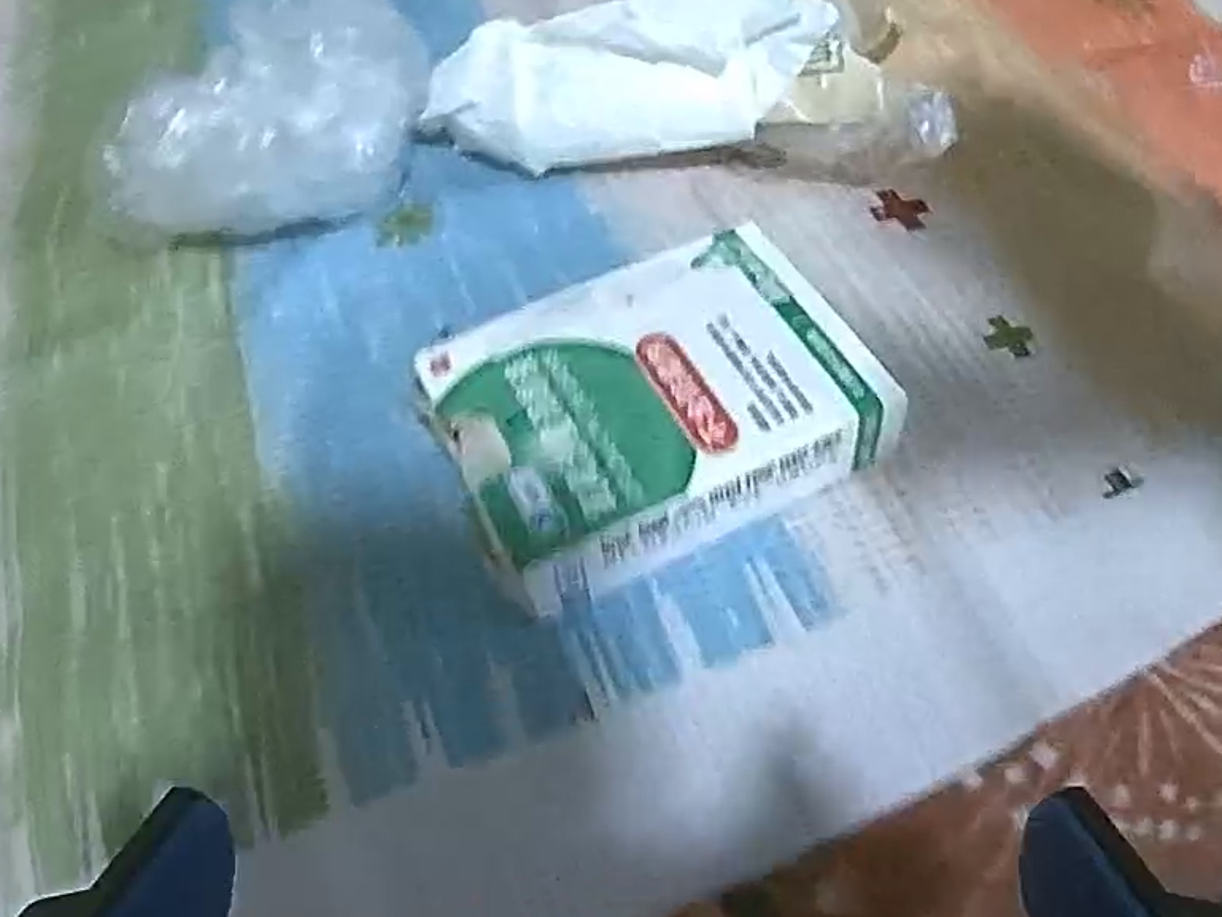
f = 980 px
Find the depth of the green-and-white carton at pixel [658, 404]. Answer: 22.1 cm, roughly.
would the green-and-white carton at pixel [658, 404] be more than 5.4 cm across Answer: yes
